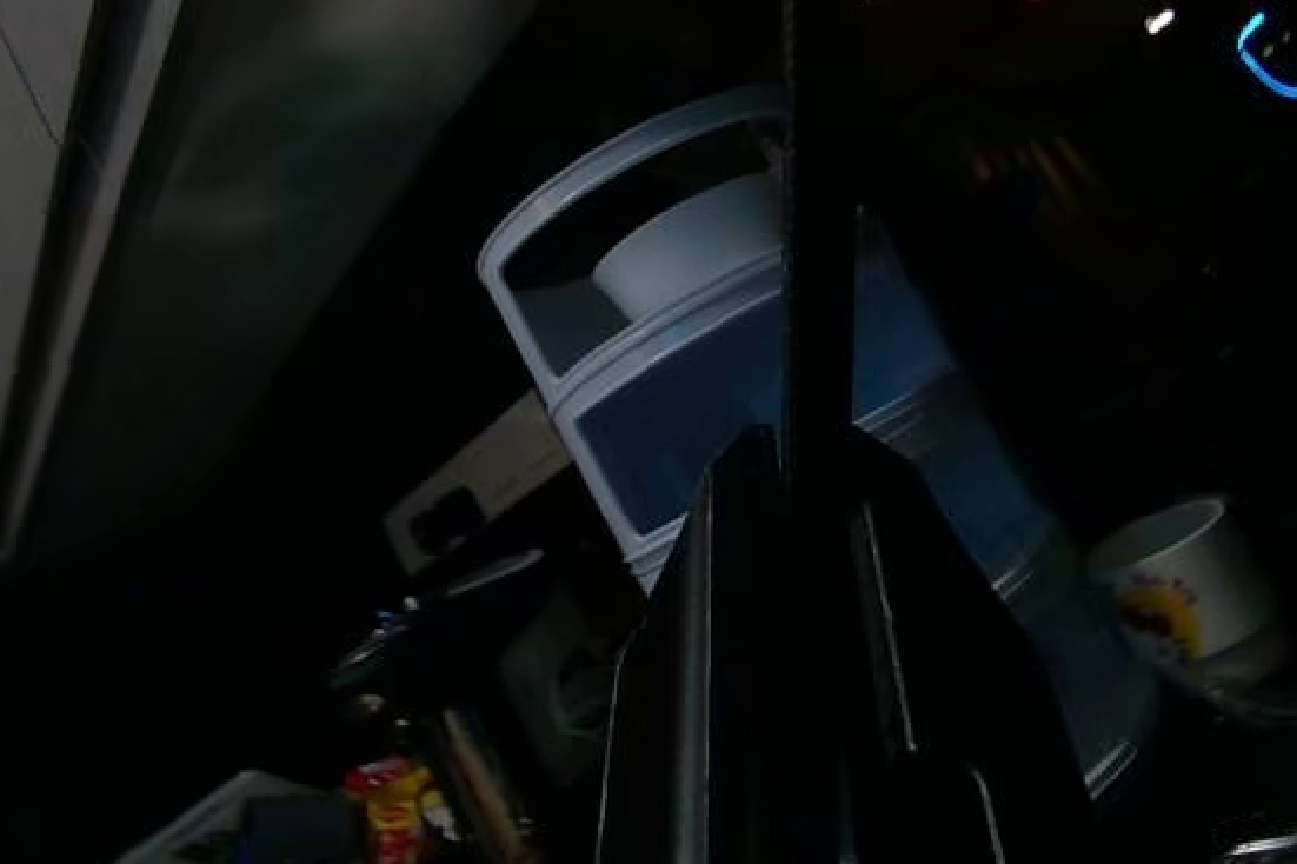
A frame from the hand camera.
From one end to the other, the small white cup at <1196, 608> is roughly 4.0in.
The small white cup at <1196, 608> is roughly 2.9in across.
